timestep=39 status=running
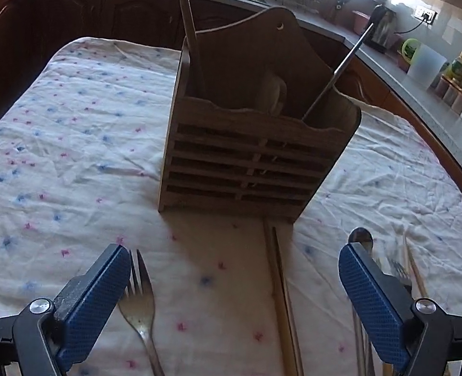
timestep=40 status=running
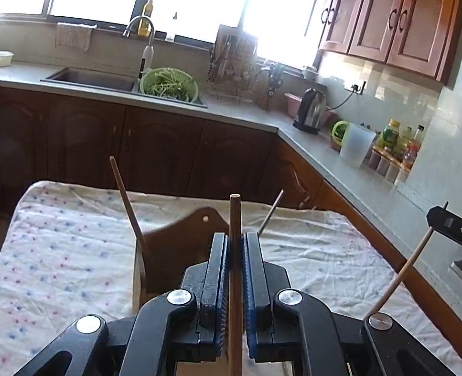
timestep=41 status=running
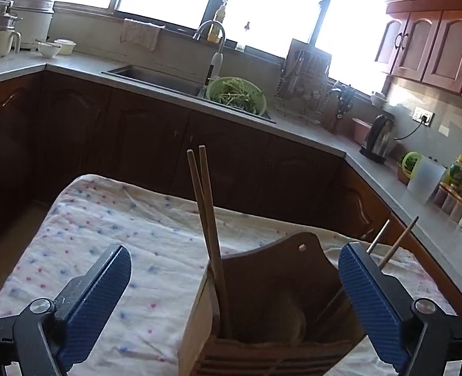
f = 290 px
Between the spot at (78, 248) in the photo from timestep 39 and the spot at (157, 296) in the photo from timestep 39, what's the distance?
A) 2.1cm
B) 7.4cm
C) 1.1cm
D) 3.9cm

B

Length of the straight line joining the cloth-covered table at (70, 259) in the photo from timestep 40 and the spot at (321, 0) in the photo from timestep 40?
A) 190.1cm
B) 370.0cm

A

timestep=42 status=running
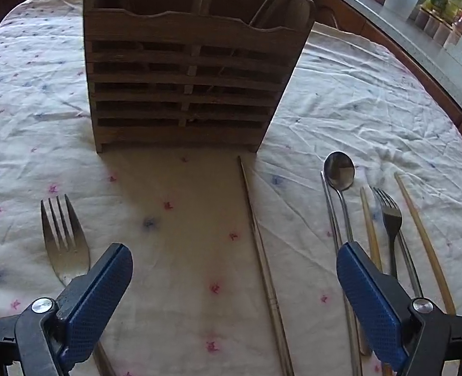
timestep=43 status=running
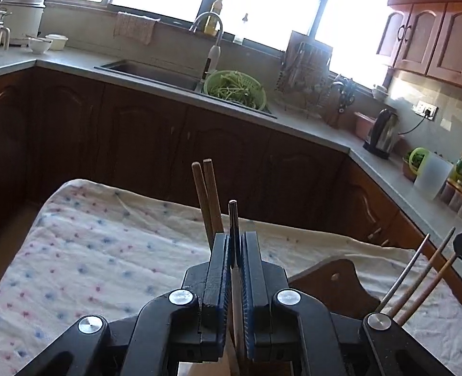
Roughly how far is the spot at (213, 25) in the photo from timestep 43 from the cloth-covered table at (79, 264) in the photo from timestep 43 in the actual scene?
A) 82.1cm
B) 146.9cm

B

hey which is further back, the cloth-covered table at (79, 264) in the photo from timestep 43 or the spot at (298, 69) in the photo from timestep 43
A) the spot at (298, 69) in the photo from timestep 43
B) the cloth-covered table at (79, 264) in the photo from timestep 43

A

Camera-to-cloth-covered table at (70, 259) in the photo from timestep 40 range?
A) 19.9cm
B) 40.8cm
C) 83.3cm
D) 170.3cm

B

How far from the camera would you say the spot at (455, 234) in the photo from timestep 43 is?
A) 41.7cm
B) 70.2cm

B

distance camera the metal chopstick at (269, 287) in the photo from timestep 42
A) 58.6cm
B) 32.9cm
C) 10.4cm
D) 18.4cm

D

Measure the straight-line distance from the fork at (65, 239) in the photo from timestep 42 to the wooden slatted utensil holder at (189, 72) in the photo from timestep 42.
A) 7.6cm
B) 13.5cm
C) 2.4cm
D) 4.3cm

B

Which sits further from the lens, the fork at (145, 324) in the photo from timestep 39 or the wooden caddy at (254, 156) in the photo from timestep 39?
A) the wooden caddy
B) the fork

A

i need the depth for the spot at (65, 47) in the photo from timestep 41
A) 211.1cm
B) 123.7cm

B

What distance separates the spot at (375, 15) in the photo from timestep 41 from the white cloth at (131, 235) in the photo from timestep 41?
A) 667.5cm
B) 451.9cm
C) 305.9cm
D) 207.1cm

D

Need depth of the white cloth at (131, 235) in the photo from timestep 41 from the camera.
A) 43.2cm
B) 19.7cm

A

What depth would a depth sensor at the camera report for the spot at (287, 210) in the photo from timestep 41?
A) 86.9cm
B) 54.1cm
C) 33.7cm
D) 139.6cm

D

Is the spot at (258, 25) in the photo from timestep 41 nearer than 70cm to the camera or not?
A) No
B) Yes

A

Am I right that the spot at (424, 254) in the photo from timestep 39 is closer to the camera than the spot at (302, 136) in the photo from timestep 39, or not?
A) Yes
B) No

B

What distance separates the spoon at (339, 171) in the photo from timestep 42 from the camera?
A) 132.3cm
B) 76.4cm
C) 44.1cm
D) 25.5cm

D

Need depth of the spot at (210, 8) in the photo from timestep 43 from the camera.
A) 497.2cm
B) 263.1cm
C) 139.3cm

C

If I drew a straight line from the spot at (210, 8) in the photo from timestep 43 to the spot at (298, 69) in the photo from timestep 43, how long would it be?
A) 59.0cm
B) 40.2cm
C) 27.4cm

A

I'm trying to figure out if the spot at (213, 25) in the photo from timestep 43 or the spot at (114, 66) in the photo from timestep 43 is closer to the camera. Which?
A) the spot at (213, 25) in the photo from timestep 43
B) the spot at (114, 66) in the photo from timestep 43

B

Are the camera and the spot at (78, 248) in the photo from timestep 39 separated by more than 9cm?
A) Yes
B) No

A

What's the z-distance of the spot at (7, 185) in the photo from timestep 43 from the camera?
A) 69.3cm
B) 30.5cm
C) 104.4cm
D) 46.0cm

C

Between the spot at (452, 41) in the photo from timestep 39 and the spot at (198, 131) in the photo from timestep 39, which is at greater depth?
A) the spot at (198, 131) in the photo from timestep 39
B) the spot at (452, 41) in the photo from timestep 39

B

